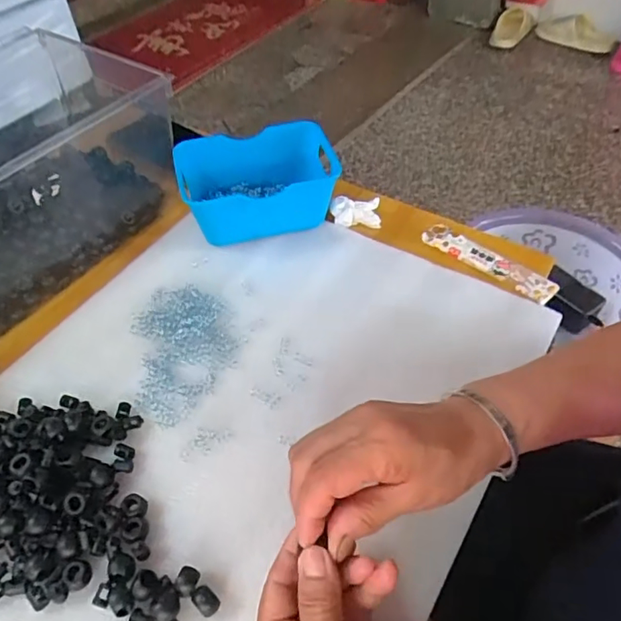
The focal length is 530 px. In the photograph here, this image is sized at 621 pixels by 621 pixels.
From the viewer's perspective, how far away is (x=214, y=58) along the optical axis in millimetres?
1890

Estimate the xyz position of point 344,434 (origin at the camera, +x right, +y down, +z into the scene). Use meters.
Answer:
(0.018, 0.068, 0.290)

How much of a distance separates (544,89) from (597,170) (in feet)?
1.321

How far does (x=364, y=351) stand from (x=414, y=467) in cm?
18.4

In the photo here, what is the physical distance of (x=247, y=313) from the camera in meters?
0.475

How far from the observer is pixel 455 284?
50.5 centimetres

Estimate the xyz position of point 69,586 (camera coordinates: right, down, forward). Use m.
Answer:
(-0.151, 0.173, 0.325)

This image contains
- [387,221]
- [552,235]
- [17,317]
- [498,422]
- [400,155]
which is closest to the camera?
[498,422]

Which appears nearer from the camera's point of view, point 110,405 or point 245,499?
point 245,499

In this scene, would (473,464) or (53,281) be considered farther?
(53,281)

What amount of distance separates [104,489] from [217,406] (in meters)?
0.099

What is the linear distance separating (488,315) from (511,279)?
0.049 meters

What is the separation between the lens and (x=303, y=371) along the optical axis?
43.3 centimetres

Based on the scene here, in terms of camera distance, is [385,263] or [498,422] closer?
[498,422]

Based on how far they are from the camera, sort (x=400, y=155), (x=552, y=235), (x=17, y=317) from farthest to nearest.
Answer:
(x=400, y=155)
(x=552, y=235)
(x=17, y=317)

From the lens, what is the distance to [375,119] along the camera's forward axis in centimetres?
153.1

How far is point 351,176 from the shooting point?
141.0cm

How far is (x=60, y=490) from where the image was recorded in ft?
1.164

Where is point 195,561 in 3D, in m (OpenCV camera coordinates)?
(-0.075, 0.164, 0.342)

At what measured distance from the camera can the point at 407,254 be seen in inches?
20.62

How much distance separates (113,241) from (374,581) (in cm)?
40.4

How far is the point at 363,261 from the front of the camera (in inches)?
20.51

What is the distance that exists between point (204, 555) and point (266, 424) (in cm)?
10.1
